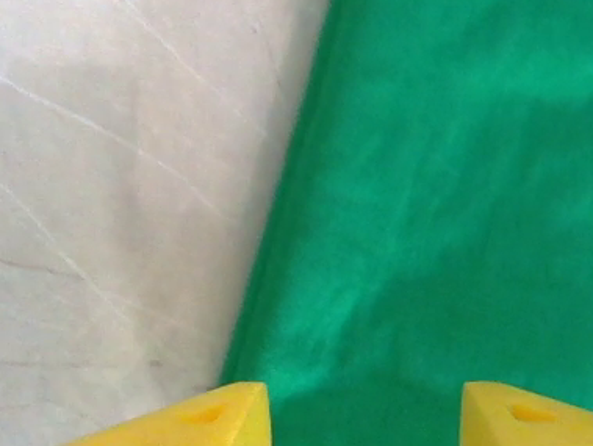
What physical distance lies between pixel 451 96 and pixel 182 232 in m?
0.07

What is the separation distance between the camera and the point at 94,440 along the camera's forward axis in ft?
0.25

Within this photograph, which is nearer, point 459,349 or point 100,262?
point 100,262

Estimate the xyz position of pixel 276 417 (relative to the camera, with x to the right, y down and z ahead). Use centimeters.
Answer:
(-0.4, 3.9, 12.8)

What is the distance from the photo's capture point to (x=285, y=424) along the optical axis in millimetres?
129

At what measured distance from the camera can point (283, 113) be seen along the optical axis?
129 millimetres

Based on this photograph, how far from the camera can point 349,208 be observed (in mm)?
130

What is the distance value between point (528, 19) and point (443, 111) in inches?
1.24

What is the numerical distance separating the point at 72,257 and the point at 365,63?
69 millimetres

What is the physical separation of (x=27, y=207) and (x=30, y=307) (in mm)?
18

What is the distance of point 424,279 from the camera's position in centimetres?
13.7

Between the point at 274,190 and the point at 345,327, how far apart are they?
3.3 centimetres

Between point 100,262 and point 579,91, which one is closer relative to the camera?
point 100,262

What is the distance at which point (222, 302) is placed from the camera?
13.1 centimetres

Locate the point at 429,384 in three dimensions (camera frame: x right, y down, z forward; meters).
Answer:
(0.030, 0.036, 0.139)

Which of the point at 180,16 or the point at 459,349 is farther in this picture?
the point at 459,349

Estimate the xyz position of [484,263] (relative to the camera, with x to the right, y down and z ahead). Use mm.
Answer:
(44, 10, 142)

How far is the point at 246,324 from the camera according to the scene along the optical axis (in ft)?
0.42

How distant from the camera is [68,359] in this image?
0.400 ft

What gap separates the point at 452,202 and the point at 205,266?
2.22 inches

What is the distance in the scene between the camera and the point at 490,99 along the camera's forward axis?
137 mm
